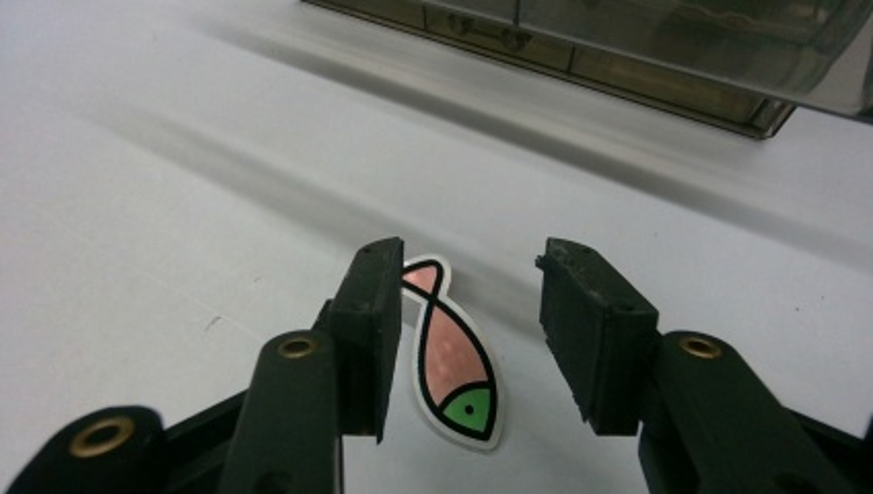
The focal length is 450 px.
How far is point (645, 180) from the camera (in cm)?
16.5
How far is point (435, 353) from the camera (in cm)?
13.2
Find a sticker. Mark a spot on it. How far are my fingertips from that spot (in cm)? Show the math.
Where the fingertips would meet: at (471, 272), depth ≈ 11.2 cm
Sticker: at (460, 385), depth ≈ 12.7 cm
Forward = object depth − fingertip depth = 12.7 − 11.2 = 1.5 cm
Right of the fingertips ≈ -0.2 cm
Down from the fingertips ≈ 3.3 cm
Distance = √(forward² + right² + down²) = √(1.5² + (-0.2)² + 3.3²) = 3.6 cm
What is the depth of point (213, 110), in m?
0.20
